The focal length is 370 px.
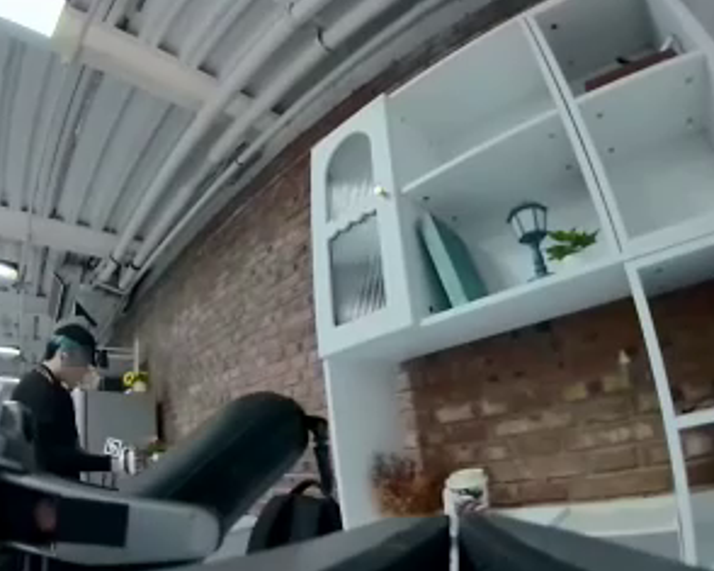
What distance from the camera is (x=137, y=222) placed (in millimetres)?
2447

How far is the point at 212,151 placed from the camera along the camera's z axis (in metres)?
1.955

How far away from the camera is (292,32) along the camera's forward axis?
4.381ft

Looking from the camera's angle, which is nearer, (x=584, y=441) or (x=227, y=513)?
(x=227, y=513)

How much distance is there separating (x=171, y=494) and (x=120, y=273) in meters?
3.680

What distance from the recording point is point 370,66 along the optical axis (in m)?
1.565

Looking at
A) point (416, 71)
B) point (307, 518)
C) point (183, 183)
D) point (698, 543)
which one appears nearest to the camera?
point (698, 543)

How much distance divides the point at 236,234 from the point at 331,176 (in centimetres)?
127.0

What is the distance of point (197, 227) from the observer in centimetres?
266.1

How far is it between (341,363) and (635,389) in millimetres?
701

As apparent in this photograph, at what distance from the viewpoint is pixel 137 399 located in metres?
2.494

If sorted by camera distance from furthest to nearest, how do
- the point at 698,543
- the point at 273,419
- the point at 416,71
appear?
the point at 416,71 → the point at 698,543 → the point at 273,419

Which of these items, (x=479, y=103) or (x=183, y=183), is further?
(x=183, y=183)

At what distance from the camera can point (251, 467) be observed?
0.199 metres

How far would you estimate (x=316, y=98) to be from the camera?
167.0 cm

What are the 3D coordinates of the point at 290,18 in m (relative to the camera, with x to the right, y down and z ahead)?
(-0.289, -0.991, 1.265)

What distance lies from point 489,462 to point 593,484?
0.273 m

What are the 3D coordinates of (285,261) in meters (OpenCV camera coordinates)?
(-0.324, -0.110, 1.698)

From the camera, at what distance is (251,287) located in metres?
1.879

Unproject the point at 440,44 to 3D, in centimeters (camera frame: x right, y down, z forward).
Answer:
(29.0, -97.3, 133.0)

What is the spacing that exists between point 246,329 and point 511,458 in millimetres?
1415

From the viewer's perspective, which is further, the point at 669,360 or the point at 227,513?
the point at 669,360

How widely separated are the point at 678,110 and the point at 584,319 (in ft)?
1.665
